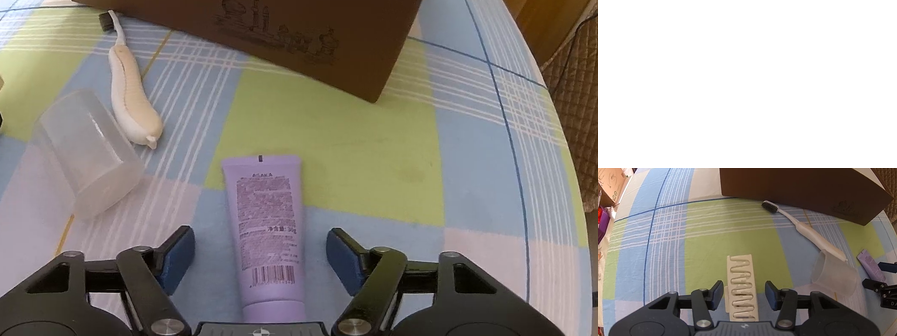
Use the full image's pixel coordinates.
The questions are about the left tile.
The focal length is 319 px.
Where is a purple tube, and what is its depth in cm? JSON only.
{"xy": [268, 226], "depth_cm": 14.6}
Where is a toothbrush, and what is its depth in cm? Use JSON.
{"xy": [130, 82], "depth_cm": 20.2}
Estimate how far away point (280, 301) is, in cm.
11.5
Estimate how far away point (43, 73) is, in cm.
22.9
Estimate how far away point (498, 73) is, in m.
0.229
